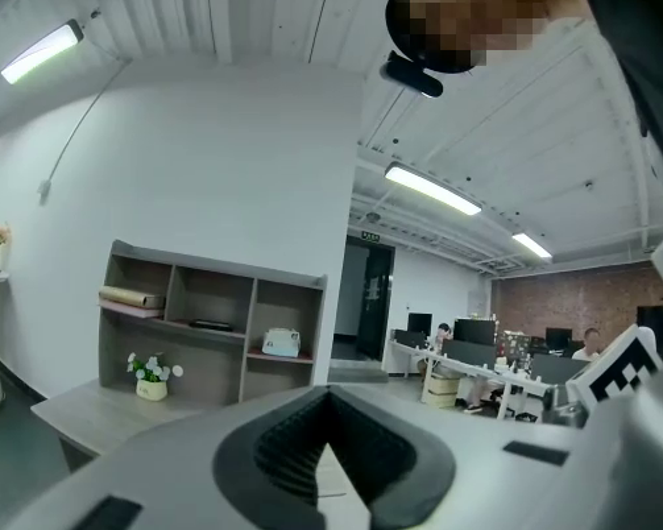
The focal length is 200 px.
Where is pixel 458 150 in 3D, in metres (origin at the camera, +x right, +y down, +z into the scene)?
(1.254, -1.171, 1.710)

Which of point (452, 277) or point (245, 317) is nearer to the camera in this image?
point (245, 317)

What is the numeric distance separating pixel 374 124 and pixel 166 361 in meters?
2.243

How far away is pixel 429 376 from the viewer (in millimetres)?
2313

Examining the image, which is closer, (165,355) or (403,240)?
(165,355)

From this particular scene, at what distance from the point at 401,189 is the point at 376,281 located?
1.966 metres

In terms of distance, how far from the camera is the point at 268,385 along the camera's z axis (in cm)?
68.4

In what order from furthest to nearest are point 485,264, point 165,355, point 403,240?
point 485,264 → point 403,240 → point 165,355

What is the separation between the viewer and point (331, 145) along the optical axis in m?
0.981

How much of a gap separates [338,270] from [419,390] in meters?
3.012

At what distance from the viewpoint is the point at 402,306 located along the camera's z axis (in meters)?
3.602

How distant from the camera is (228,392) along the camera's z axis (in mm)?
638

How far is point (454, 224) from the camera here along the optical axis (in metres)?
2.993

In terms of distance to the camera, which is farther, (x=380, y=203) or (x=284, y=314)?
(x=380, y=203)

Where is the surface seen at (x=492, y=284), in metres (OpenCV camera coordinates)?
(4.032, 0.365, 4.225)

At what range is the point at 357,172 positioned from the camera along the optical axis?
7.354ft

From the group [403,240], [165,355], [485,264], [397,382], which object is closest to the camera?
[165,355]

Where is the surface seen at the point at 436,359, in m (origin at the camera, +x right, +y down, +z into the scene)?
(1.363, 1.167, 2.189)

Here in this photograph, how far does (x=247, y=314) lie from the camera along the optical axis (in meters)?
0.720

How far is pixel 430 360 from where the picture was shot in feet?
7.852

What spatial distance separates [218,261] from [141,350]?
1.661 feet

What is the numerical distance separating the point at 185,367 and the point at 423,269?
4099mm

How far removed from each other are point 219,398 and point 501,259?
4945 millimetres
